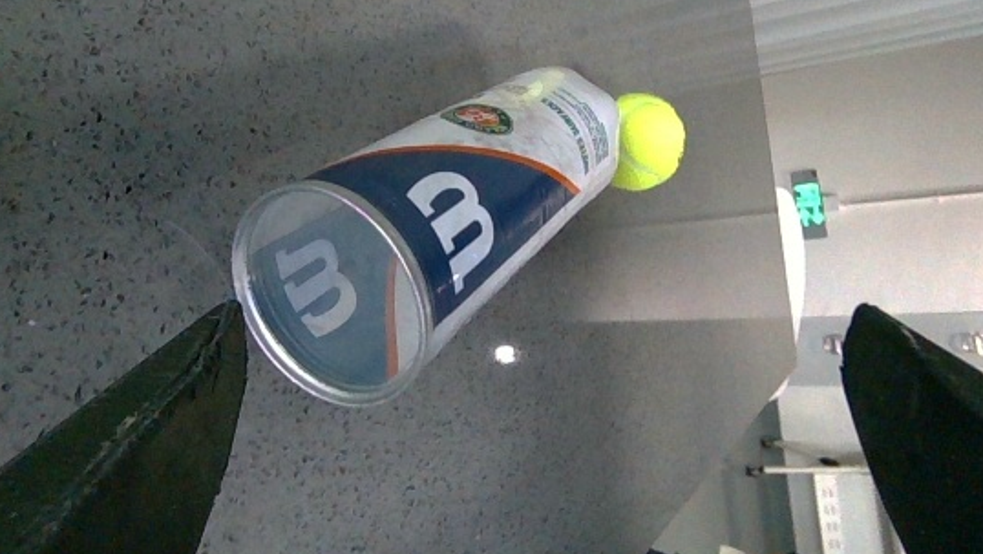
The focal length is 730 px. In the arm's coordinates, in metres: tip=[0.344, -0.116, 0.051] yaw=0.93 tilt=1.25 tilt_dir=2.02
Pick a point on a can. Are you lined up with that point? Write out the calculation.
Can: pixel (419, 251)
Where the gripper would land if lowered vertically: (15, 420)
Error right in the image ≈ 0.051 m
Error up in the image ≈ 0.044 m
Image right, in the arm's axes = (cos(yaw), sin(yaw)) = (cos(0.93), sin(0.93)) = (0.598, 0.802)
Image up, in the arm's axes = (-sin(yaw), cos(yaw)) = (-0.802, 0.598)
Move = error right × image right + error up × image up = 0.051 × (0.598, 0.802) + 0.044 × (-0.802, 0.598) = (-0.005, 0.067) m
New position = tip + move = (0.344, -0.116) + (-0.005, 0.067) = (0.339, -0.049) m
Distance to move = √((-0.005)² + 0.067²) = 0.067 m
Lined up (within 0.02 m)? 0.067 ≥ 0.02, so no
